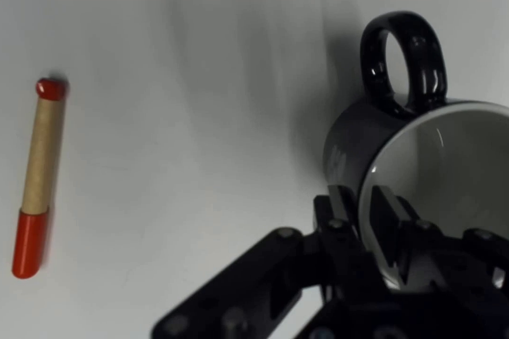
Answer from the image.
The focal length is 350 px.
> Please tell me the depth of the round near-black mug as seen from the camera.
It's 22 cm away.
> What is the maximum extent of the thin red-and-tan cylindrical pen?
It's about 14 cm long.
